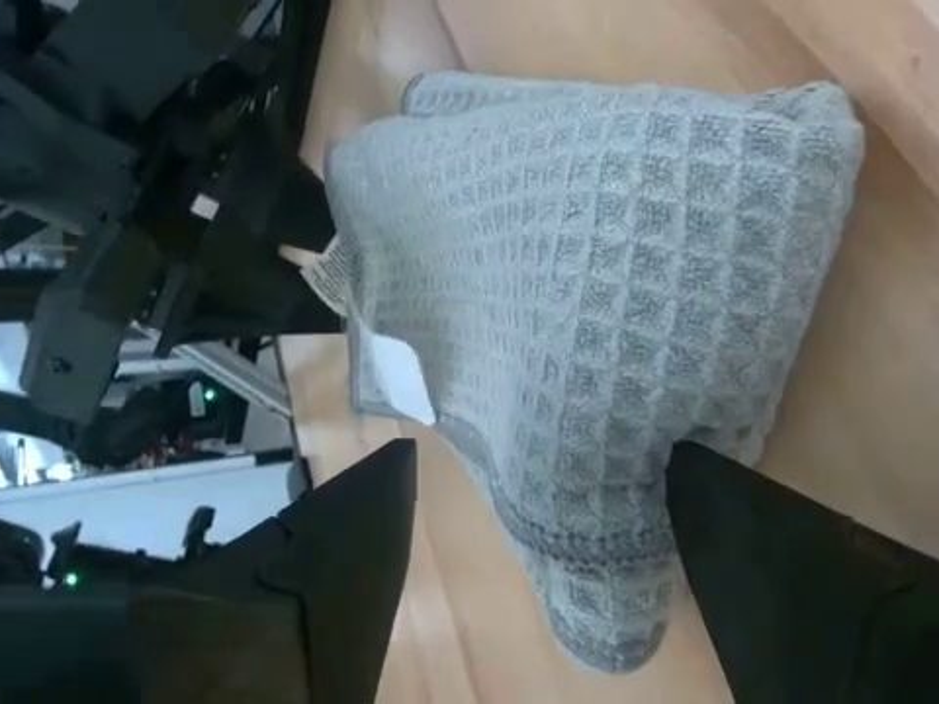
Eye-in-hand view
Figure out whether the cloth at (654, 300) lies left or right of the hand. Right.
